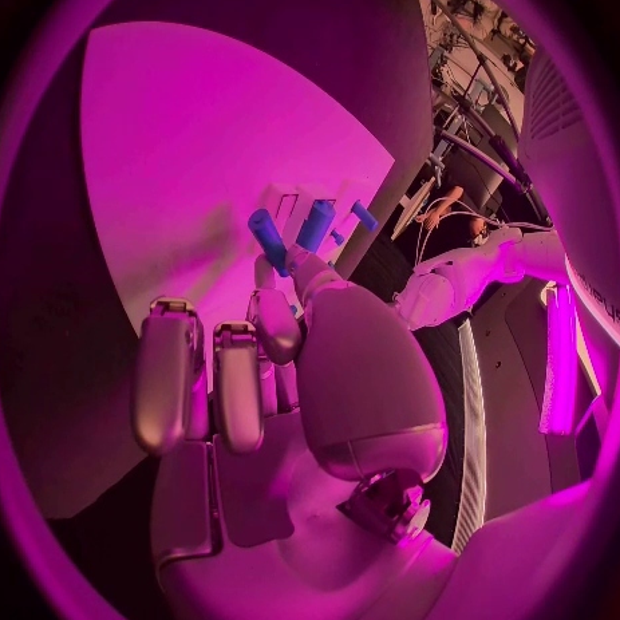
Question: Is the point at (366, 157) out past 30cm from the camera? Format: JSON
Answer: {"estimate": false}

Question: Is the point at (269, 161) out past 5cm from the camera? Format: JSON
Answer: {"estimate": true}

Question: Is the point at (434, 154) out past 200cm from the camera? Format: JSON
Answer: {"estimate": false}

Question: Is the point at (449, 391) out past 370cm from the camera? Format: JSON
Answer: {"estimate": false}

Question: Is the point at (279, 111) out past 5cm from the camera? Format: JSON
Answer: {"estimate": true}

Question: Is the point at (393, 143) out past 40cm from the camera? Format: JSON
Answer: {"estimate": false}

